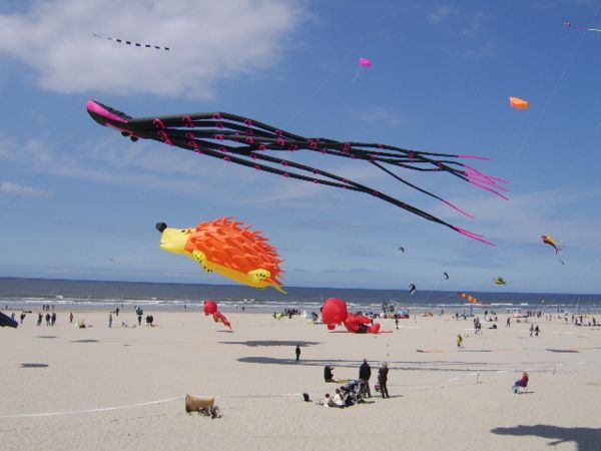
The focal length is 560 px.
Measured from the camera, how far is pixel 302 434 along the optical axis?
11.8 m

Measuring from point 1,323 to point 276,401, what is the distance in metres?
7.21

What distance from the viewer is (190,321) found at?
47.5 m

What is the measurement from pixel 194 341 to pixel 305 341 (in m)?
6.36

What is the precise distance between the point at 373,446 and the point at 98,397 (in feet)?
26.7

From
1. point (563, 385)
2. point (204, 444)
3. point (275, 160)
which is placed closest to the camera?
point (275, 160)

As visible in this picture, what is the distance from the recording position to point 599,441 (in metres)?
11.5

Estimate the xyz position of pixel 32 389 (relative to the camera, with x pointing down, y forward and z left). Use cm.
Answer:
(467, 1584, 764)

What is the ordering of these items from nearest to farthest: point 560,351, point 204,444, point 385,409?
point 204,444 → point 385,409 → point 560,351

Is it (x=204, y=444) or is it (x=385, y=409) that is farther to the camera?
(x=385, y=409)

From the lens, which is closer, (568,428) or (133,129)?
(133,129)

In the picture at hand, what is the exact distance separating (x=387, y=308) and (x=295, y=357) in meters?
39.7

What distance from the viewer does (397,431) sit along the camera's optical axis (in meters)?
12.3

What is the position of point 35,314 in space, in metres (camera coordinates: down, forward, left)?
(8.23, 51.59, 24.59)

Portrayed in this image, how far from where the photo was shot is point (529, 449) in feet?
35.8

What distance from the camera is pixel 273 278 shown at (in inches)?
758

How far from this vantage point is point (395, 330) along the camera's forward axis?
141ft

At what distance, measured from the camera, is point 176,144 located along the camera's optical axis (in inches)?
384

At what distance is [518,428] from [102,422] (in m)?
9.45

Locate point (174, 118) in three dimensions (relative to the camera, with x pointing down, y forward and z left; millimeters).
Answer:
(-1819, 9477, 2143)

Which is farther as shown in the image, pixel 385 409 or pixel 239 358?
pixel 239 358

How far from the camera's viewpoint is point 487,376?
20.2m

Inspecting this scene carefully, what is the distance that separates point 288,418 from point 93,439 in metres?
4.37
